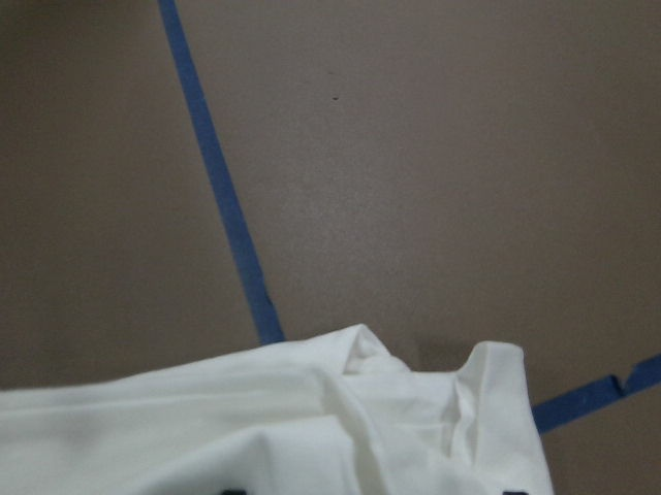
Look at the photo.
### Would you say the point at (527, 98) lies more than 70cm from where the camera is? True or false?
False.

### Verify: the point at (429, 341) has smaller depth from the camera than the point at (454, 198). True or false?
True.

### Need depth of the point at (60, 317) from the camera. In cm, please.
19.0cm.

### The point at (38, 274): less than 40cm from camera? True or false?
True.

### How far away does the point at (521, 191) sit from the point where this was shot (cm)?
24.2cm.

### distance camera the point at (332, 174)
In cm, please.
23.8cm.

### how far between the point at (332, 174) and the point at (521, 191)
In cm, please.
9.6cm.

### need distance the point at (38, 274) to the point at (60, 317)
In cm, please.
2.3cm.

